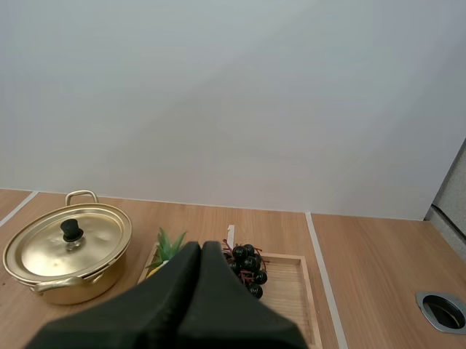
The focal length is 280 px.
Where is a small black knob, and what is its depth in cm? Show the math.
Location: (73, 233)
Endpoints: (65, 220), (75, 240)
Apparent span = sqrt((75 - 65)^2 + (240 - 220)^2) = 22 px
True span ≈ 3.3 cm
Distance = focal length * true span / apparent span = 280 * 3.3 / 22 = 42.0 cm
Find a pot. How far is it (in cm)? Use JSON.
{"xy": [67, 254], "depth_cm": 39.4}
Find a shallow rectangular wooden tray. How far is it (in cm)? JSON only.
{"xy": [287, 287], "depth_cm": 44.2}
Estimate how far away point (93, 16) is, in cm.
43.9
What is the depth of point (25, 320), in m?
0.387
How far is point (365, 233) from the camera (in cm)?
57.4
